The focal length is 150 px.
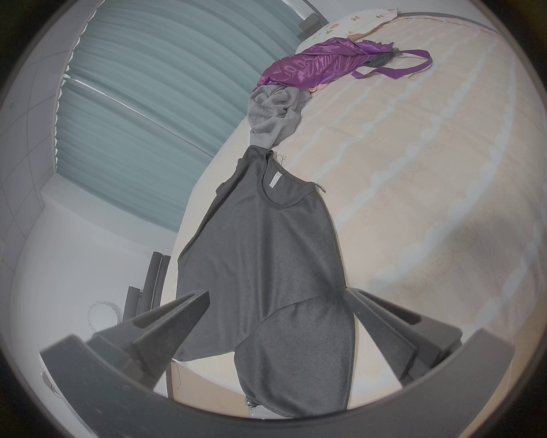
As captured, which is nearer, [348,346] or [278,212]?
[348,346]

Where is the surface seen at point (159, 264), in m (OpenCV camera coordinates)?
(-1.748, 0.694, 1.863)

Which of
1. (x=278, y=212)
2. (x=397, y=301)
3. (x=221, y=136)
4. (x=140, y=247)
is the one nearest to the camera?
(x=397, y=301)

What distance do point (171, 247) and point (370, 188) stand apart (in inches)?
109.77

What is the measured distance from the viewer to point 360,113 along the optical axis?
0.184 meters

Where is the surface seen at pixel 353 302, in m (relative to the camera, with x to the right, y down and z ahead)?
(0.049, 0.051, 0.077)

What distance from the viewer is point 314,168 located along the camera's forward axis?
0.216 m

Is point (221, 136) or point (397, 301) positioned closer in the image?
point (397, 301)

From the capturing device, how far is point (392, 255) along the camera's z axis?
10.2cm

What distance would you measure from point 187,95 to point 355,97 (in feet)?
5.209

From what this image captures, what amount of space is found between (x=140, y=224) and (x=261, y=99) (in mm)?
2745

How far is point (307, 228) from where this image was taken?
0.582 feet

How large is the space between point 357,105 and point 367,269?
262 mm

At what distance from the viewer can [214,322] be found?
0.764 feet

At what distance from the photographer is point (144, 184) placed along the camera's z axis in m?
1.595

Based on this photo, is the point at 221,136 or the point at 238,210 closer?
the point at 238,210

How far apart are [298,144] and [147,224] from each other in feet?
9.222

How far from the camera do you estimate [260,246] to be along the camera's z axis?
0.735ft

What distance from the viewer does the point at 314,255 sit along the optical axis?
0.511 ft

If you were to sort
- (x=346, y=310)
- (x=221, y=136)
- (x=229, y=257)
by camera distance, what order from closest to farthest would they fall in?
1. (x=346, y=310)
2. (x=229, y=257)
3. (x=221, y=136)

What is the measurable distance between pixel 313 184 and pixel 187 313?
19.5 centimetres

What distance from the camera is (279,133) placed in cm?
31.2

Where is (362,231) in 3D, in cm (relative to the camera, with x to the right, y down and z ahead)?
(8.8, 1.2, 13.1)
